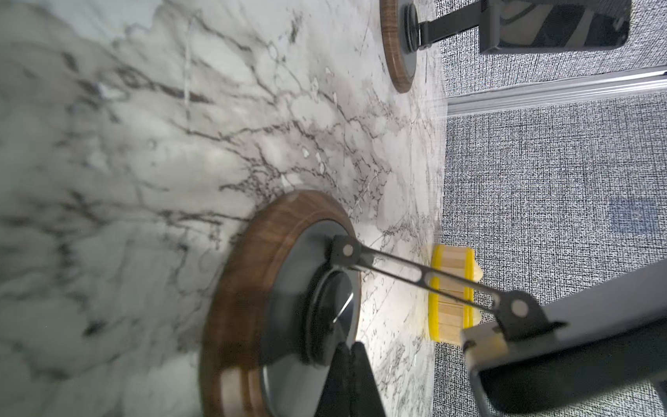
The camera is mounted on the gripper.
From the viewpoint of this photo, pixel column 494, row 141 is 62.2 cm away.
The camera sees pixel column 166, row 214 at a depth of 6.0 cm.
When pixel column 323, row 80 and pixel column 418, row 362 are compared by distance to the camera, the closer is pixel column 323, row 80.
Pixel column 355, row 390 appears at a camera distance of 7.0 cm.
